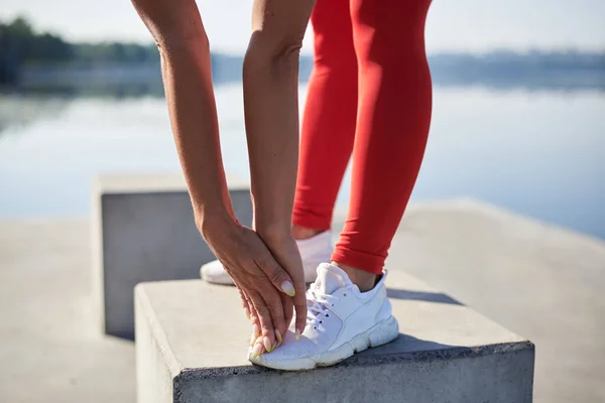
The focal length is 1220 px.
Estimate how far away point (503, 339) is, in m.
1.92
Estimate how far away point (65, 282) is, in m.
3.27
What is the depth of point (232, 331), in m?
1.93
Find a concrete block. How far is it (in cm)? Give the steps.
Pixel: (146, 239)
Opposite edges: (96, 313), (229, 178)
Apparent size = √((229 − 96)² + (313 − 178)²) = 190 px
True size ≈ 44.3 cm
Distance = focal length × true size / apparent size = 1220 × 44.3 / 190 = 284.5 cm
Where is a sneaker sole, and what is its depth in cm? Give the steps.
Pixel: (345, 350)
Opposite edges: (254, 363), (398, 328)
Apparent size = √((398 − 254)² + (363 − 328)²) = 148 px
True size ≈ 22.4 cm
Distance = focal length × true size / apparent size = 1220 × 22.4 / 148 = 184.6 cm
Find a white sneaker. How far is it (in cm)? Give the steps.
Pixel: (335, 323)
Opposite edges: (264, 366), (385, 293)
Apparent size = √((385 − 264)² + (366 − 293)²) = 141 px
True size ≈ 21.0 cm
Distance = focal length × true size / apparent size = 1220 × 21.0 / 141 = 181.7 cm
